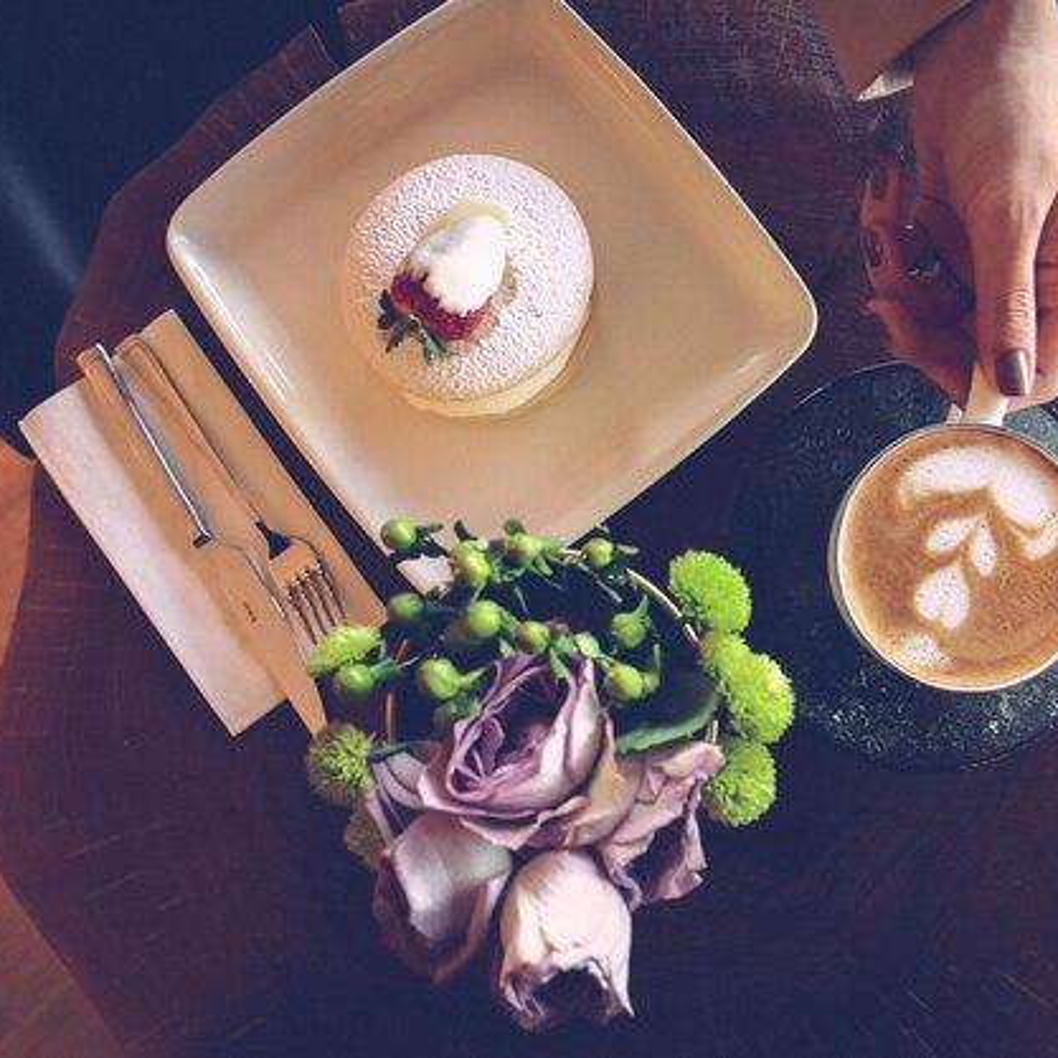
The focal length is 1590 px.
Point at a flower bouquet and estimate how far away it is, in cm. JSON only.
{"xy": [544, 757], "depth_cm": 42.0}
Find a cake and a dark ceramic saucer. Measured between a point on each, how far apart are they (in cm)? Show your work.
Cake: at (468, 285), depth ≈ 57.7 cm
Dark ceramic saucer: at (815, 620), depth ≈ 60.9 cm
Gap across the image ≈ 17.9 cm
Depth gap = 60.9 − 57.7 = 3.2 cm
Straight-line distance = √(gap across the image² + depth gap²) = √(17.9² + 3.2²) = 18.2 cm
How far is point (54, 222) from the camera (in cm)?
75.9
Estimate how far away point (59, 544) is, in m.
0.651
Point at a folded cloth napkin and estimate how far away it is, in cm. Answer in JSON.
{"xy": [163, 526], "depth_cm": 62.8}
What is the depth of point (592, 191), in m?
0.650
